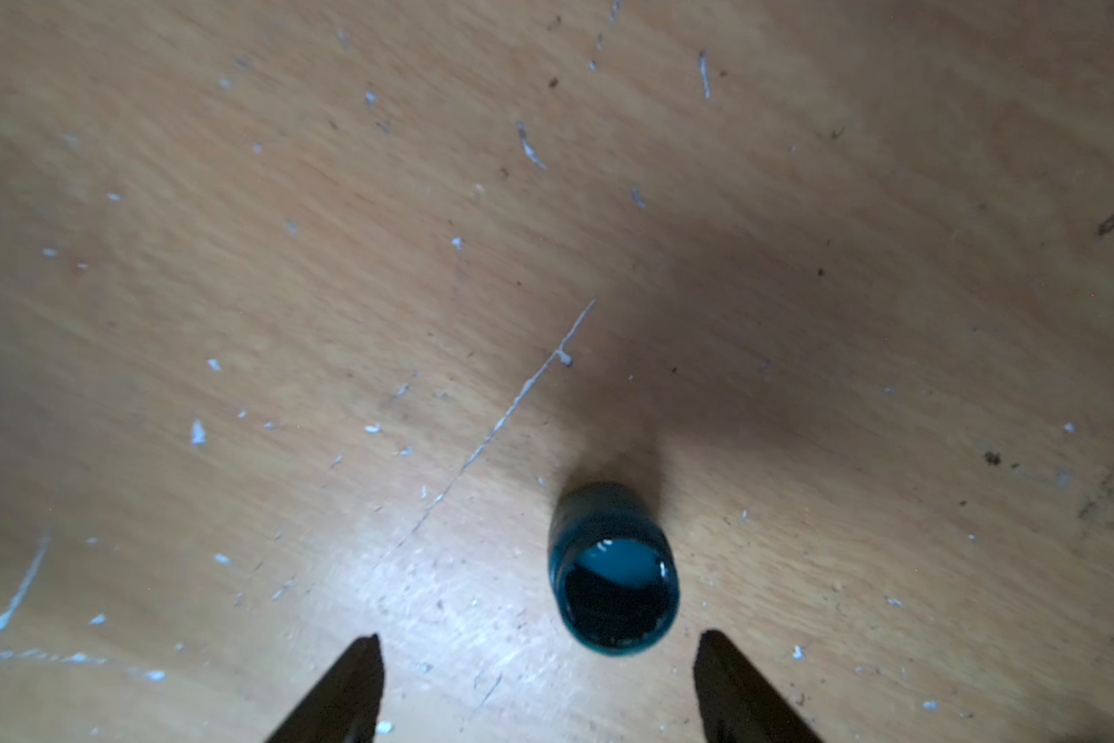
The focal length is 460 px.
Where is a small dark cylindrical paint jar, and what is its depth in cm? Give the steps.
Location: (612, 564)
Endpoints: (552, 585), (670, 552)
Span in pixels = sqrt((670 - 552)**2 + (585 - 552)**2) = 123 px
Physical span ~ 2.9 cm
Depth = focal length * physical span / span in pixels = 460 * 2.9 / 123 = 10.8 cm
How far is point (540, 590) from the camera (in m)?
0.145
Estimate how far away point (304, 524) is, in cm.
14.3
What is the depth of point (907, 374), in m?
0.134
